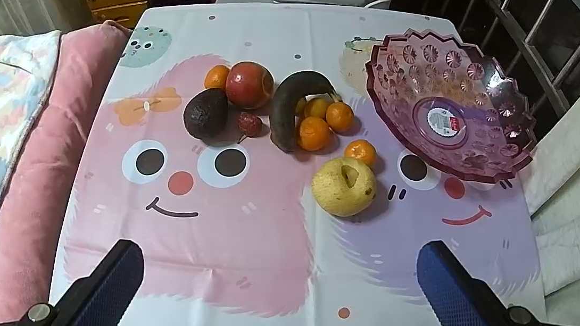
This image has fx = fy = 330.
Would pushing the small red fruit located at (249, 124) to the right, as seen from the camera, move it toward the yellow pear?
a) no
b) yes
Answer: b
If the yellow pear is nudged a bit to the left in the camera view, does the horizontal gap between it and the red apple shrink?
a) no
b) yes
Answer: b
